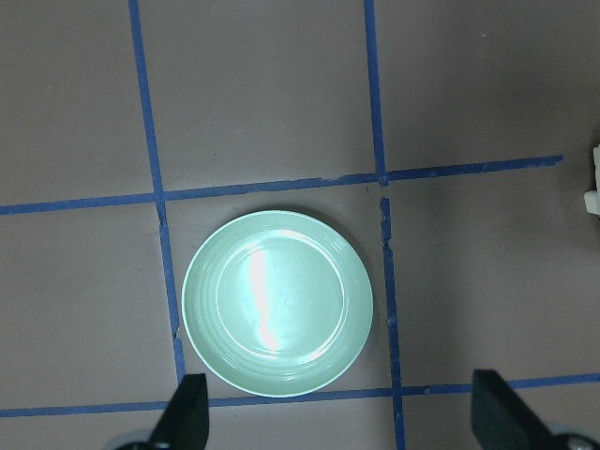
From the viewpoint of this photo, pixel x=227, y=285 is 477 mm away.
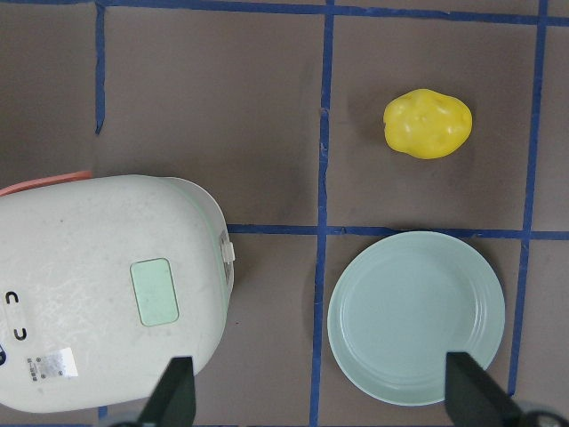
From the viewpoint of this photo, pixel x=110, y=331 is 274 mm away.
